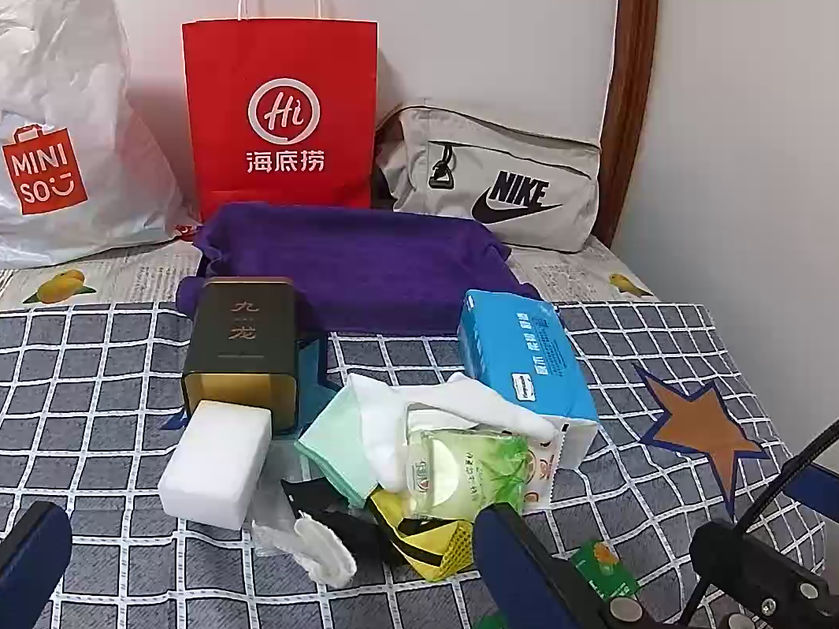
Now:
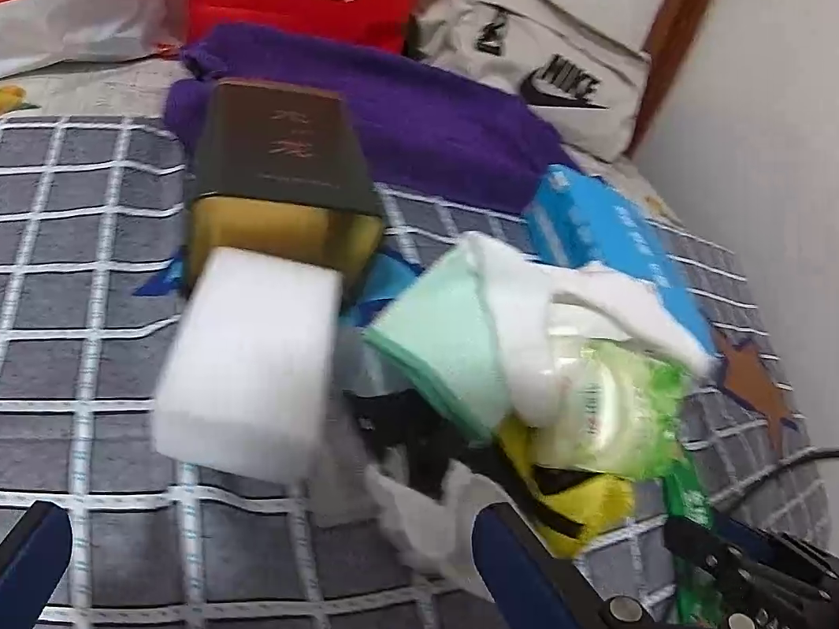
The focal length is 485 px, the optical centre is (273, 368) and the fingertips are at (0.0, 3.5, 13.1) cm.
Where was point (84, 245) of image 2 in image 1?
[130, 398]
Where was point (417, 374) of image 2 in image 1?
[322, 467]
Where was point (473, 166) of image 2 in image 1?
[420, 298]
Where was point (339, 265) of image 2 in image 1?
[277, 404]
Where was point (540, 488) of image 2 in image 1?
[400, 532]
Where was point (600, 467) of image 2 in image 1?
[447, 515]
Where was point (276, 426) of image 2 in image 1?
[226, 505]
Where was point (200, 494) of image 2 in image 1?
[187, 534]
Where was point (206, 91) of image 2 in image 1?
[198, 288]
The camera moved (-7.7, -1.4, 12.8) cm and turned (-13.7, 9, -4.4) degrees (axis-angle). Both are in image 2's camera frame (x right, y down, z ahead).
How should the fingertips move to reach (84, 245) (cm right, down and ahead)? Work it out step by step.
Same point in image 1: (130, 398)
Lens distortion: too large to triangulate
Depth by eye: about 22.4 cm
Right of the camera: about -9.4 cm
Down from the camera: about -6.2 cm
From the fingertips = (right, down, depth) - fingertips = (-9.4, -6.2, 22.4) - (0.0, 3.5, 13.1) = (-9.4, -9.7, 9.3) cm
Between the fingers? no
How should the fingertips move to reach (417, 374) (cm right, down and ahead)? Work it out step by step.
Same point in image 1: (322, 467)
Lens distortion: small
Without the rotation = (322, 467) rotated by (13.7, -9, 4.4) degrees = (242, 350)
Shift in x = 242 - 417 = -175 px
Pixels from centre = 242 - 273 = -31 px
Depth = (focal length * move right - pixels from centre * move ahead) / shift = (485 * (-7.7) - (-31) * 12.8) / (-175) = (-3734.5 - (-396.8)) / (-175) = -3337.7 / (-175) = 19.1 cm
Right of the camera: about 5.8 cm
Down from the camera: about 0.2 cm
From the fingertips = (right, down, depth) - fingertips = (5.8, 0.2, 19.1) - (0.0, 3.5, 13.1) = (5.8, -3.3, 6.0) cm
Between the fingers? no
